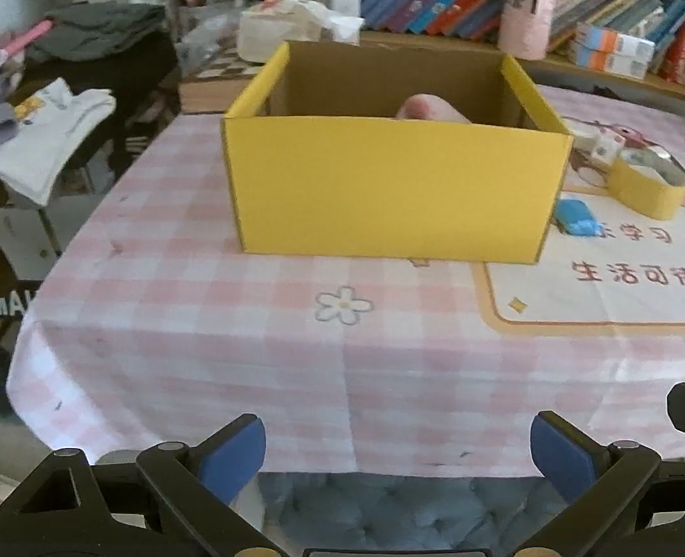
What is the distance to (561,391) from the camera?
12.57 inches

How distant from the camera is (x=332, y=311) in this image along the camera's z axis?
0.335 m

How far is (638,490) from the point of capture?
0.066 meters

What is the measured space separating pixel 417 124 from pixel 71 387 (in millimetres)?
378

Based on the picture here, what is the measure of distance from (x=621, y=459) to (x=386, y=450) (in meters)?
0.346

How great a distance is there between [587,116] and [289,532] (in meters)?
0.928

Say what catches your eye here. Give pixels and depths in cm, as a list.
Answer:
- blue cushion (398,509): 86.1 cm
- yellow cardboard box (392,189): 33.2 cm
- yellow tape roll (648,186): 41.5 cm

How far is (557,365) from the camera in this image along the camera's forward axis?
307mm

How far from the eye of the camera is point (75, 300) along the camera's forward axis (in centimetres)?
34.9

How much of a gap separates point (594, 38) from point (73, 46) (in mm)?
933

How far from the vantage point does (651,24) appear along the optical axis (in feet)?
2.240

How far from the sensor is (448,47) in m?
0.745

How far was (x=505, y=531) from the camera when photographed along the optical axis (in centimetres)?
81.9

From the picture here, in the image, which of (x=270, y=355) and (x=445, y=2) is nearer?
(x=270, y=355)

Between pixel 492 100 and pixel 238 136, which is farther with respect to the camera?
pixel 492 100

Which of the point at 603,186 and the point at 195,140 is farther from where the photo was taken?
the point at 195,140

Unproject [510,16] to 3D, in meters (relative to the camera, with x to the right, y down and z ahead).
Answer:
(0.266, -0.444, 0.678)

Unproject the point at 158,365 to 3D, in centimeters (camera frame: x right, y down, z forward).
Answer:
(-14.4, 6.5, 34.8)
